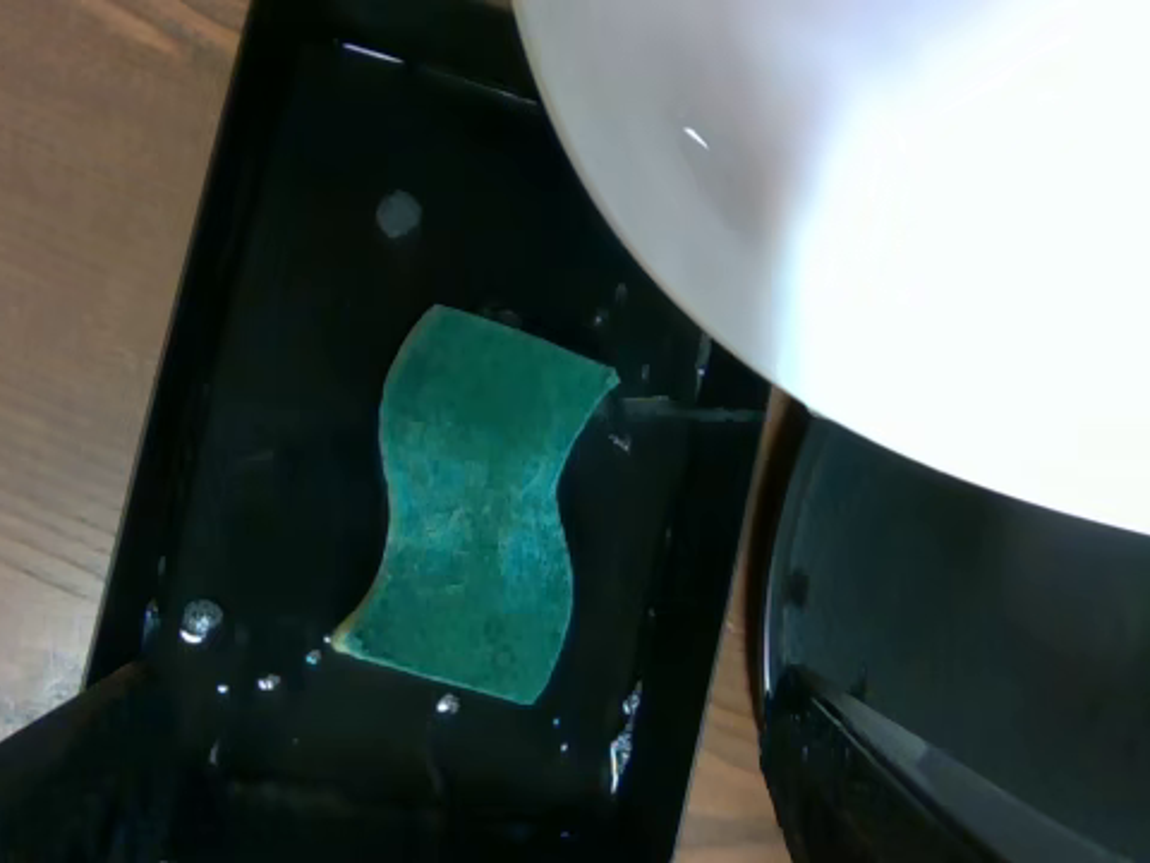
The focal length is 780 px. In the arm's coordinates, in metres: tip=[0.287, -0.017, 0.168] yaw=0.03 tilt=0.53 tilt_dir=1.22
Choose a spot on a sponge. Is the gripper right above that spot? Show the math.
Sponge: pixel (477, 504)
Spot straight below the gripper: (356, 551)
Offset right in the image: about 0.037 m
Offset up in the image: about 0.017 m
Image right, in the arm's axes = (cos(yaw), sin(yaw)) = (cos(0.03), sin(0.03)) = (1.000, 0.030)
Image up, in the arm's axes = (-sin(yaw), cos(yaw)) = (-0.030, 1.000)
Move = offset right * image right + offset up * image up = 0.037 * (1.000, 0.030) + 0.017 * (-0.030, 1.000) = (0.036, 0.018) m
New position = tip + move = (0.287, -0.017) + (0.036, 0.018) = (0.323, 0.001) m
Distance to move = sqrt(0.036^2 + 0.018^2) = 0.040 m
Lined up (within 0.02 m)? 0.040 >= 0.02, so no
